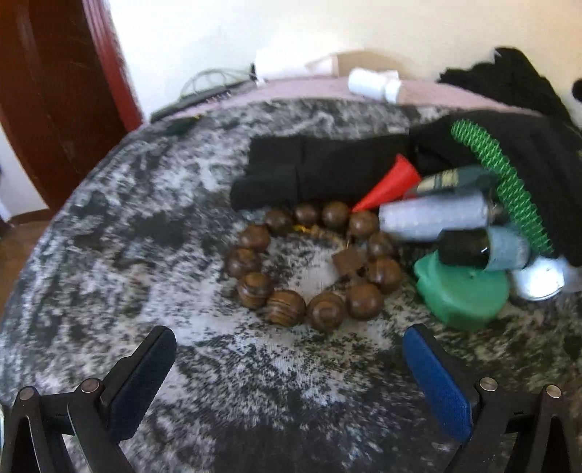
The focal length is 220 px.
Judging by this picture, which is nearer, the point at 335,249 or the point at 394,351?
the point at 394,351

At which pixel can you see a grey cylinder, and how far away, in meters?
(433, 218), 0.136 meters

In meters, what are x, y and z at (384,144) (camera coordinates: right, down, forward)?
(0.081, -0.083, 0.175)

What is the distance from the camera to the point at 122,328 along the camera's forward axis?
140 millimetres

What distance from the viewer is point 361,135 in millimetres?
228

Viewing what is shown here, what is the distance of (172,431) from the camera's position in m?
0.094

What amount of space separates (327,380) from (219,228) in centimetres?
13.4

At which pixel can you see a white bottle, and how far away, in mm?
(375, 86), 260 mm

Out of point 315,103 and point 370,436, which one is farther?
point 315,103

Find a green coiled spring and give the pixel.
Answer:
[502,182]

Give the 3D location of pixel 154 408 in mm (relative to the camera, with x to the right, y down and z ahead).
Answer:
(-77, 96, 103)

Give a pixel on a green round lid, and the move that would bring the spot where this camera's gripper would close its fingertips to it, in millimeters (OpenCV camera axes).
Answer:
(462, 295), offset (101, -6, -22)

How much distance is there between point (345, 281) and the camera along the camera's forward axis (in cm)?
14.5

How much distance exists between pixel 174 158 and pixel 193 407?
10.22 inches

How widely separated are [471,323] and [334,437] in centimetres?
9.9

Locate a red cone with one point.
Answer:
[391, 184]

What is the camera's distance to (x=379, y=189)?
0.524 feet

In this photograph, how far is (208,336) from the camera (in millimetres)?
134

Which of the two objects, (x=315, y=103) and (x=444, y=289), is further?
(x=315, y=103)

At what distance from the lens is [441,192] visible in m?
0.132

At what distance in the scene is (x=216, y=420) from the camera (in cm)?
10.0

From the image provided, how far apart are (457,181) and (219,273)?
0.165 m

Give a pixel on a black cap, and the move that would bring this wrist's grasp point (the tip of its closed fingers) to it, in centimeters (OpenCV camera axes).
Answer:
(484,249), offset (11.3, -3.2, -2.7)
